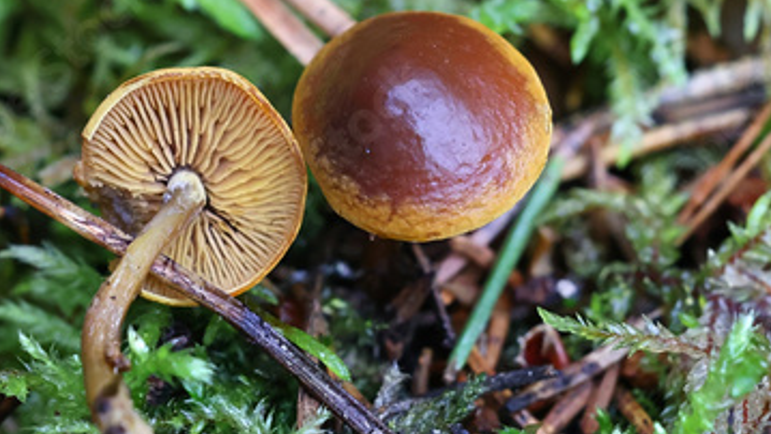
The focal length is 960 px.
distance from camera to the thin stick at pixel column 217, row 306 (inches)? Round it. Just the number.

3

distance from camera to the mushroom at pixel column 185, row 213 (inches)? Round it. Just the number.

3

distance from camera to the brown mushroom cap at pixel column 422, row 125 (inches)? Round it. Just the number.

3

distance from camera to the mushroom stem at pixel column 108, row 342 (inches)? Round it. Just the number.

3

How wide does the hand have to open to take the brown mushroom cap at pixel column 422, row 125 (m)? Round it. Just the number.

0.02

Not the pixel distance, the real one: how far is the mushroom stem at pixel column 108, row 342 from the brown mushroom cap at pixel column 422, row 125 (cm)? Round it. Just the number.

3

